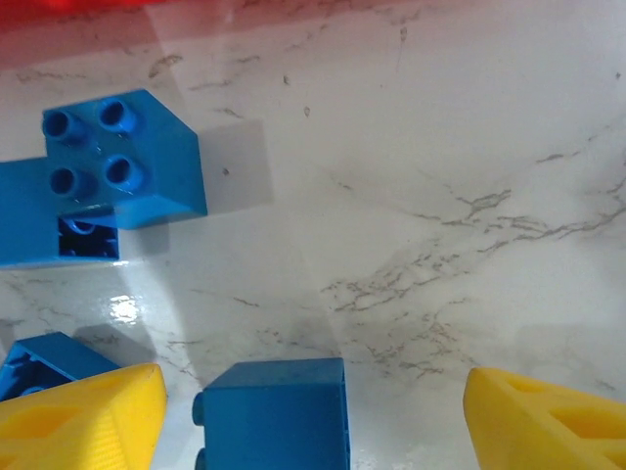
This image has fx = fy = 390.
Which direction, left or right, is a sideways-moving arm going if it passes over the small blue plastic brick at pixel <124, 166> before the blue lego at pixel <275, 415>? Answer in JSON. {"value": "right"}
A person stands across from the camera looking straight at it. To that person, is the small blue plastic brick at pixel <124, 166> on the left or right side of the blue lego at pixel <275, 415>? Answer in JSON. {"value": "right"}
